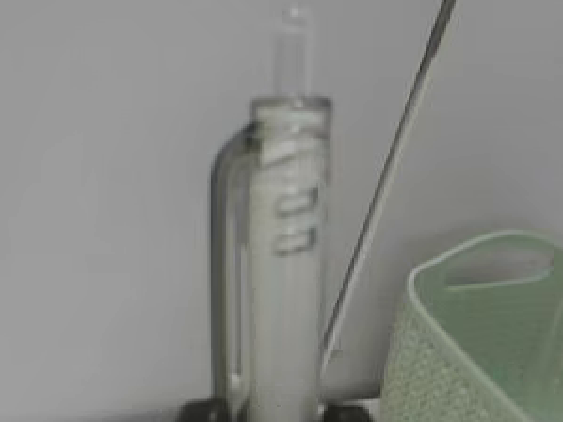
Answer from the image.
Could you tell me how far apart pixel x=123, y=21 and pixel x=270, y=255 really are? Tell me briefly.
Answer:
I get 19.5 cm.
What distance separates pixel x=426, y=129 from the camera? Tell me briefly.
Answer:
It's roughly 36.9 cm from the lens.
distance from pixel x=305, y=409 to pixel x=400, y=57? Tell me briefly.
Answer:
Estimated: 24.9 cm.
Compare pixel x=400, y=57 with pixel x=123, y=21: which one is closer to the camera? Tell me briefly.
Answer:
That's pixel x=123, y=21.
